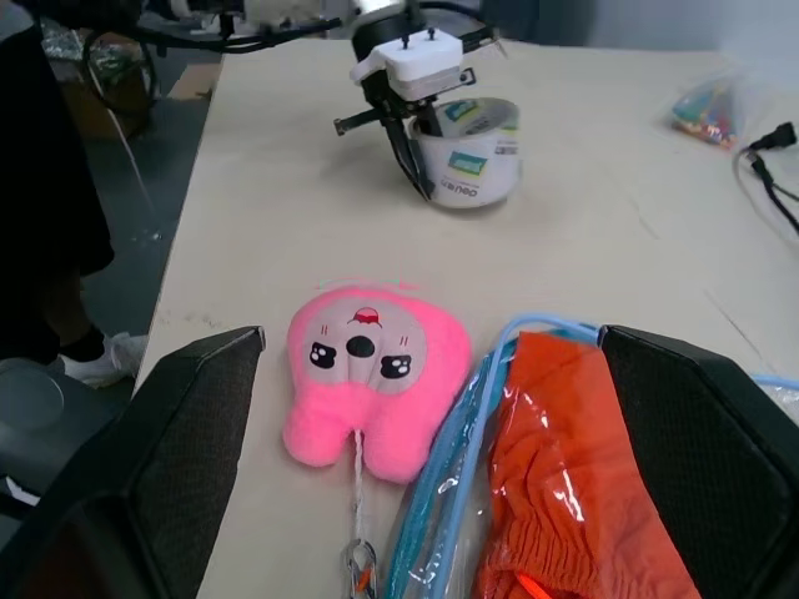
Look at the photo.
> Left or right: which way does the pink plush toy travel to reach the orange cloth located at (578, 533) in this shot?
A: right
B: left
A
> Does the tape roll come in wider than 0.1 metres?
A: No
B: Yes
A
> Looking at the pink plush toy, would the tape roll have to come closer to the camera or go farther from it to end up there?
A: farther
B: closer
B
> Depth from the camera, the tape roll as reference: is the orange cloth located at (578, 533) farther or closer?
A: closer
B: farther
A
> In the image, does the tape roll appear up or down from the orange cloth located at (578, 533)?
A: down
B: up
B
> Which vertical direction in the frame gets the pink plush toy over to the orange cloth located at (578, 533)?
A: down
B: up
A
